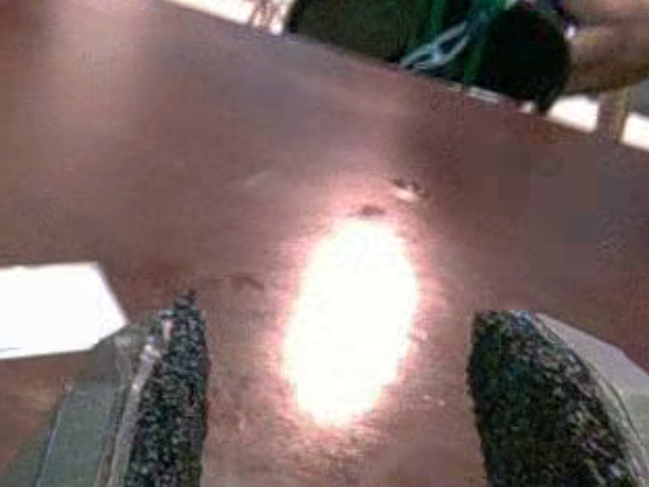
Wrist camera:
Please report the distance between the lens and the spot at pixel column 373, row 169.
54.8 centimeters

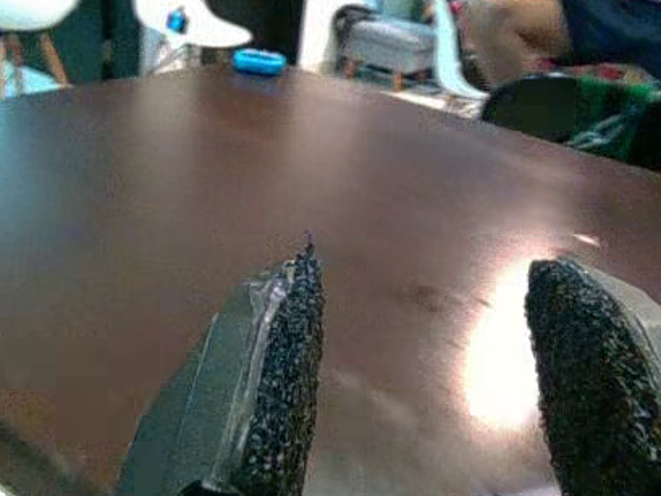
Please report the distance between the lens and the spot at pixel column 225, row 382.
7.8 centimeters

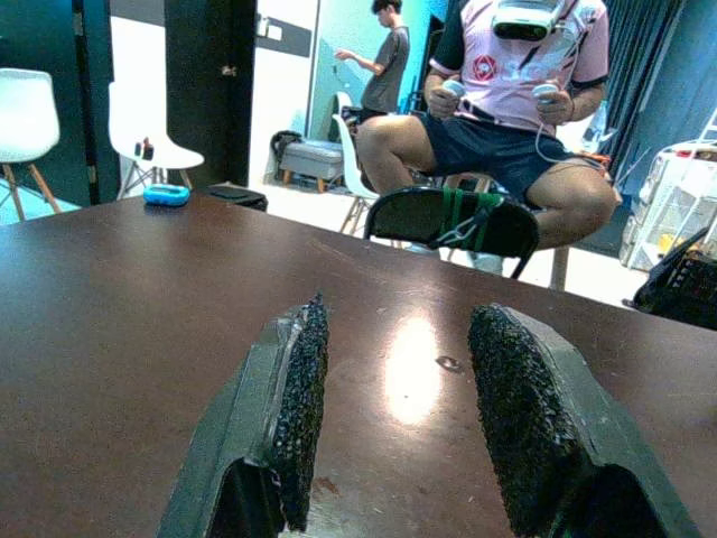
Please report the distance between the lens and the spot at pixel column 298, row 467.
7.2 centimeters

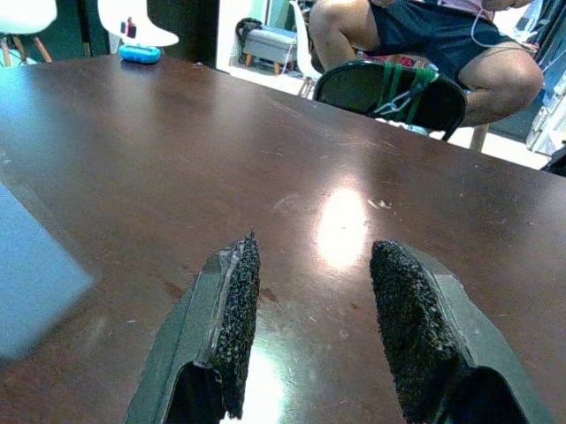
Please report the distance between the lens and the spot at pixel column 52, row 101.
44.2 centimeters

